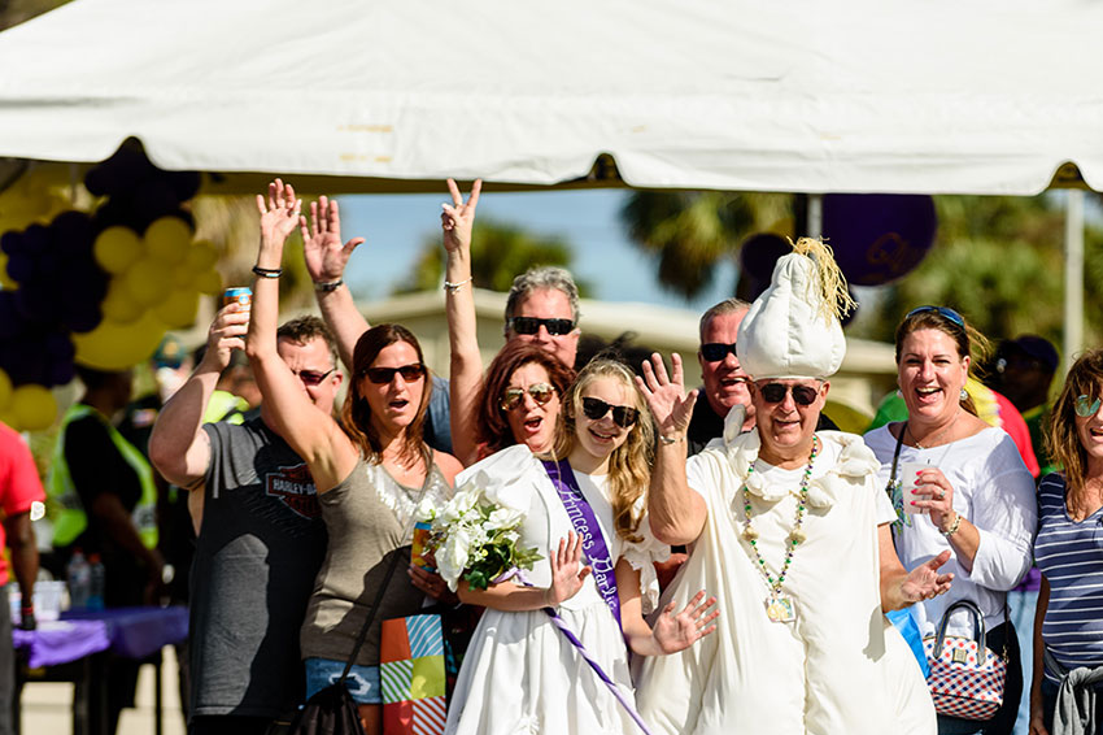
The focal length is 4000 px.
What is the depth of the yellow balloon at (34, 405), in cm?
2014.1
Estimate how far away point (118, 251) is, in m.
19.469
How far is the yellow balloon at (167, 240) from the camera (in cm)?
1965.6
